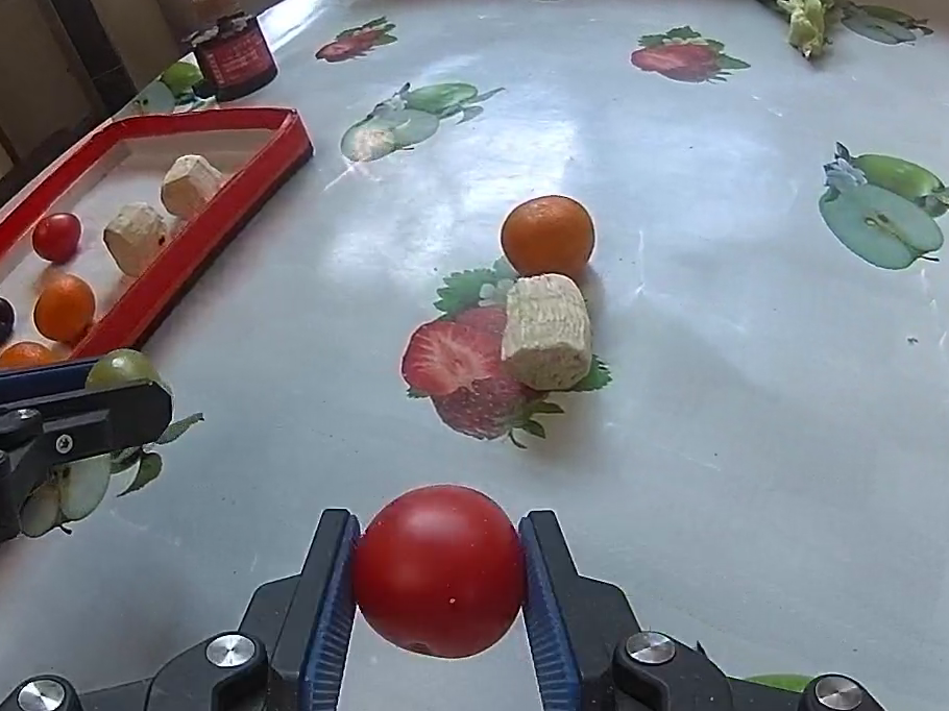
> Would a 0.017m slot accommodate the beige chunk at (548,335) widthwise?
no
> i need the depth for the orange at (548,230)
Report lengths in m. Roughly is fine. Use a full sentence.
The depth of the orange at (548,230) is 0.23m.
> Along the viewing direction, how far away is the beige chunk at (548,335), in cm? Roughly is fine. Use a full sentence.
In camera coordinates, the beige chunk at (548,335) has a depth of 19cm.
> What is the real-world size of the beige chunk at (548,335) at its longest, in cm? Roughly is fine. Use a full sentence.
Judging from the image, the beige chunk at (548,335) is about 4cm long.
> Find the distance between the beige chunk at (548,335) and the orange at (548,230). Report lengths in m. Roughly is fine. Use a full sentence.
The distance from the beige chunk at (548,335) to the orange at (548,230) is 0.05m.
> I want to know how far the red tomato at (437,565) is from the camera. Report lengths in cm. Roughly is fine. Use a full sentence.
Seen from the camera, the red tomato at (437,565) lies at a depth of 10cm.
